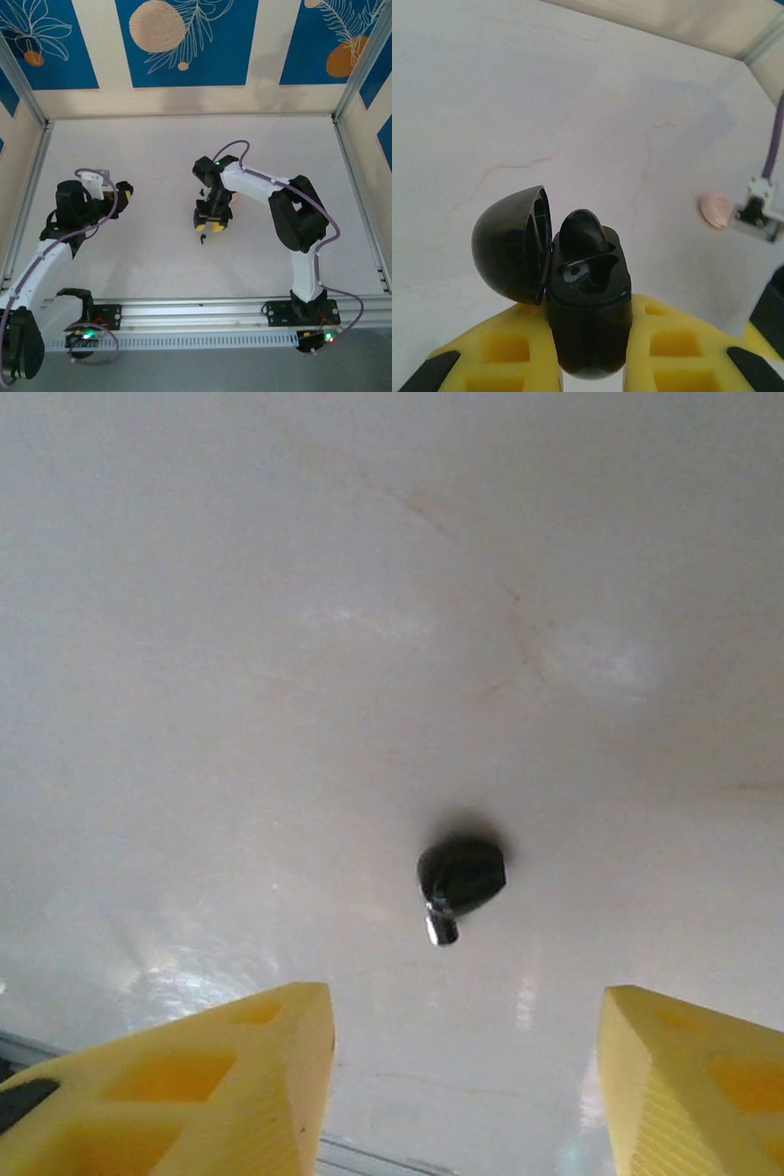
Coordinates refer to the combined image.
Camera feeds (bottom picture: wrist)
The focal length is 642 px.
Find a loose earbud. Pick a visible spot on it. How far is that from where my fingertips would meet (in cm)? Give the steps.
Where the fingertips would meet: at (466, 1014), depth ≈ 9.4 cm
Loose earbud: at (461, 879), depth ≈ 11.7 cm
Forward = object depth - fingertip depth = 11.7 - 9.4 = 2.3 cm
Right of the fingertips ≈ -0.1 cm
Down from the fingertips ≈ -1.6 cm
Straight-line distance = √(forward² + right² + down²) = √(2.3² + (-0.1)² + (-1.6)²) = 2.8 cm
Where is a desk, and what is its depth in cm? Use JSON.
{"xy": [183, 588], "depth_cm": 10.1}
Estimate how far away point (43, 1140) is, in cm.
5.5
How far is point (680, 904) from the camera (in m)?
0.12
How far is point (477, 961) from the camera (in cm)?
14.8
